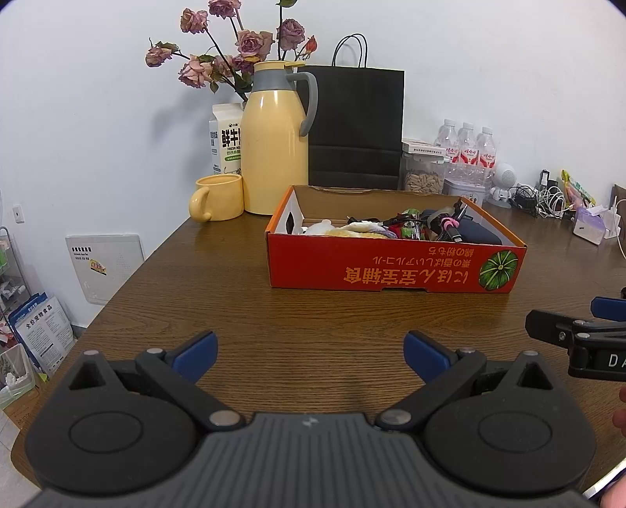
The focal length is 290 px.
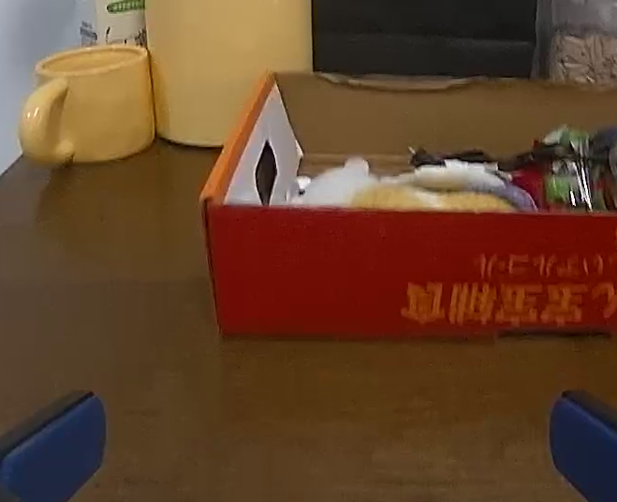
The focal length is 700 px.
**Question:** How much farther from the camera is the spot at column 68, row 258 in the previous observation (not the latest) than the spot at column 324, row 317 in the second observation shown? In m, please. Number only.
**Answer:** 0.633

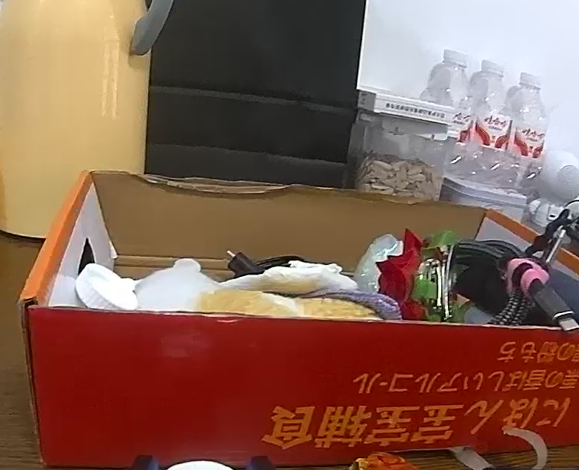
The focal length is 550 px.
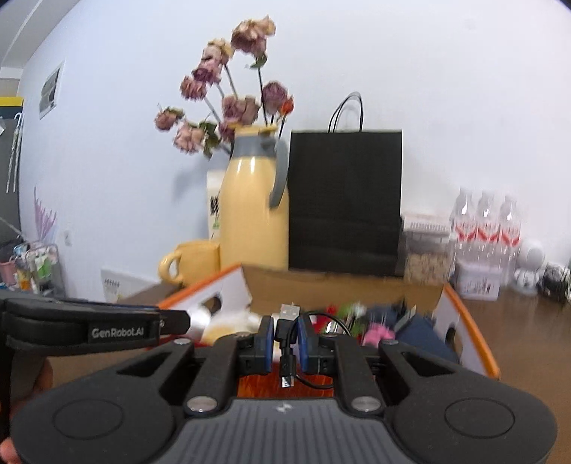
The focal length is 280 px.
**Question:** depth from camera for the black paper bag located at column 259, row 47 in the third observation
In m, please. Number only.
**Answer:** 0.574

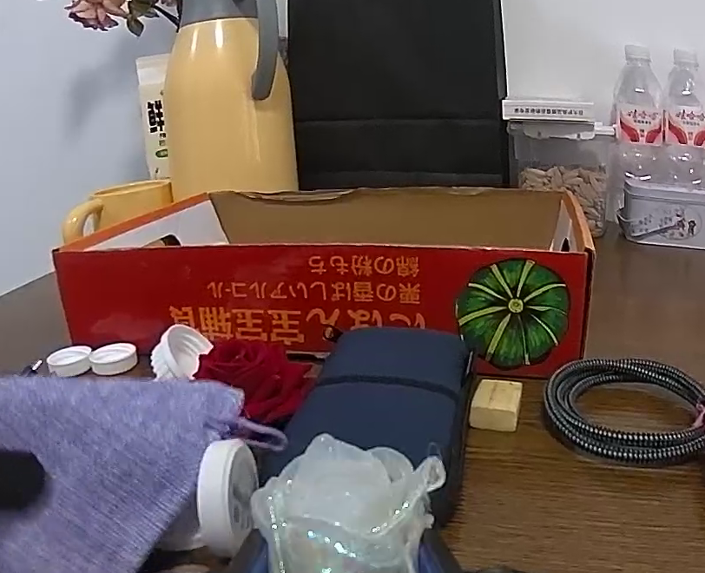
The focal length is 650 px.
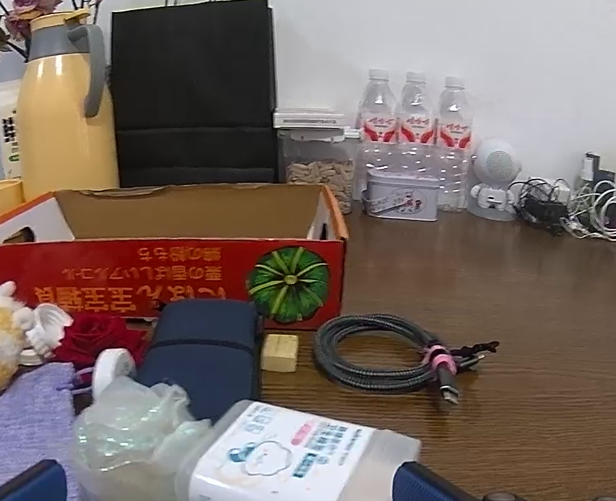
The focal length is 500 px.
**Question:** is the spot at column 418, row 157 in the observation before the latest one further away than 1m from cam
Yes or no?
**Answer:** no

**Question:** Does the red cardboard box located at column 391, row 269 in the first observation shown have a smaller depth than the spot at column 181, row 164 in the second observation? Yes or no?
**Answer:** yes

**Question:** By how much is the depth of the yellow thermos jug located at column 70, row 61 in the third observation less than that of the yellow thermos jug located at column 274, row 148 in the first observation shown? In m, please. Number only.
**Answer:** 0.122

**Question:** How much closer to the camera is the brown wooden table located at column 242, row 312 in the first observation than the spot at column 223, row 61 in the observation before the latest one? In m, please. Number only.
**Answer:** 0.324

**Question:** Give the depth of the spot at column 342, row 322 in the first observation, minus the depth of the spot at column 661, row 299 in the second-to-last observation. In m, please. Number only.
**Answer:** -0.174

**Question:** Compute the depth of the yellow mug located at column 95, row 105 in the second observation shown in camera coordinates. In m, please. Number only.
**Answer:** 0.527

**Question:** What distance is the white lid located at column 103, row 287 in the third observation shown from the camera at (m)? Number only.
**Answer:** 0.239

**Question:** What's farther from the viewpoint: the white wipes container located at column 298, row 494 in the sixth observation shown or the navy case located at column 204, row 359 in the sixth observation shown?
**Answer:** navy case

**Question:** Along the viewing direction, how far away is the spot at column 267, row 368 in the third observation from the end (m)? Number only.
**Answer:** 0.089

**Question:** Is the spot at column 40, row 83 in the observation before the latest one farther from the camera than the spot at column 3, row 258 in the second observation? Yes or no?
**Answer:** yes

